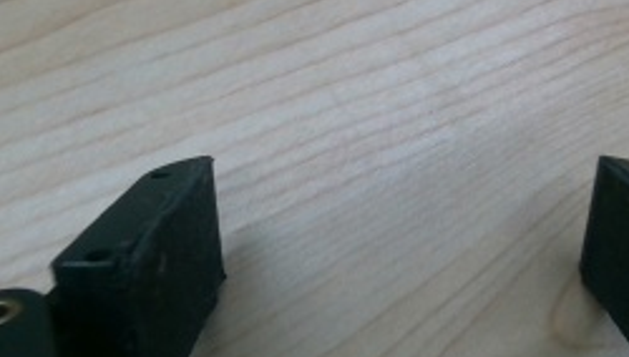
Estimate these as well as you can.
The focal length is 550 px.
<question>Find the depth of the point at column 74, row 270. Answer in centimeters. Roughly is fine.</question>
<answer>6 centimeters</answer>
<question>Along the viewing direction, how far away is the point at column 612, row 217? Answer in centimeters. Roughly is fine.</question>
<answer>8 centimeters</answer>
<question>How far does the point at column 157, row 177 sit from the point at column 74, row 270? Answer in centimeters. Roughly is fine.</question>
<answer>3 centimeters</answer>
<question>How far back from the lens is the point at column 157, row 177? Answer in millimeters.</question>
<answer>87 millimeters</answer>
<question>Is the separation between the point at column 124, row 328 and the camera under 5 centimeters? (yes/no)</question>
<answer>No</answer>
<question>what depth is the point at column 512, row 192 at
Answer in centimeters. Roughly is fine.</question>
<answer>11 centimeters</answer>
